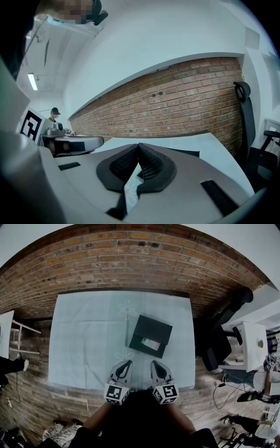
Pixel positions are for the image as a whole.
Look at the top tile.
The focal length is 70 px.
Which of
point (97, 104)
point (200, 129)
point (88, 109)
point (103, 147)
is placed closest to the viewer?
point (200, 129)

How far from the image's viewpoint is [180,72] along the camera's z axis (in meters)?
0.49

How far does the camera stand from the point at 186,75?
1.573 ft

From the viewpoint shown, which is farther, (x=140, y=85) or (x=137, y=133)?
(x=137, y=133)

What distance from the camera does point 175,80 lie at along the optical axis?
0.53 m

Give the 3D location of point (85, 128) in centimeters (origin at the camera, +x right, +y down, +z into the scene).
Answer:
(-145.6, 46.0, 145.7)

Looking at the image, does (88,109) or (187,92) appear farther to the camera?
(88,109)

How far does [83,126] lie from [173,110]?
7.134 ft

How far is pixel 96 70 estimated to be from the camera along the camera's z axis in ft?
2.43

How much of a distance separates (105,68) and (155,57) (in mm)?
606

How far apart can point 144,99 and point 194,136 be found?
1.941 feet

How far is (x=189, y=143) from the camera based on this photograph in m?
0.41

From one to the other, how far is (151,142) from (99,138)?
22.15 inches

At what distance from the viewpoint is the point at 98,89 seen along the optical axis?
0.77 metres

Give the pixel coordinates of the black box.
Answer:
(193,154)

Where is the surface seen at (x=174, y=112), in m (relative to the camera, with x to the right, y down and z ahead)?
(0.323, 0.008, 0.577)

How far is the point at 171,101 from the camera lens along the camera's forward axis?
574 mm

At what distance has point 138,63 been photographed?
503 mm
